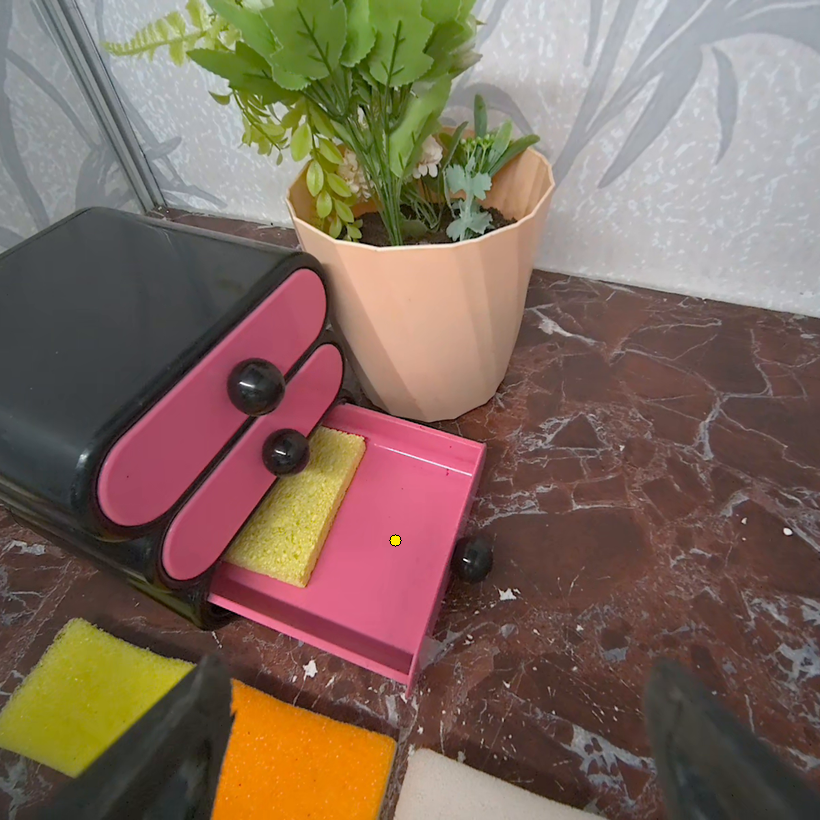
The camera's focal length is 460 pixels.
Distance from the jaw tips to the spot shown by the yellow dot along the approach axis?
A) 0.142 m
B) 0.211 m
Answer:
B
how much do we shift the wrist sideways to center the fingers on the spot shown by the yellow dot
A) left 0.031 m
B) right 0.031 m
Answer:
A
